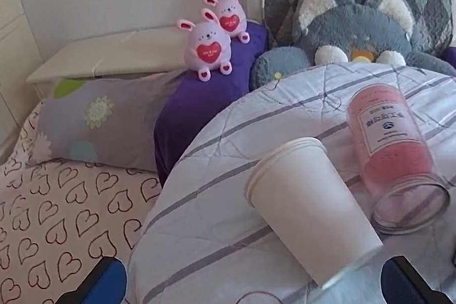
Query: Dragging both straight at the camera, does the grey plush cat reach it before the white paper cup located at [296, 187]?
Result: No
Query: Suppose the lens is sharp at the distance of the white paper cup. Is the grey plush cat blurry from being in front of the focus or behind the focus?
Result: Behind the focus
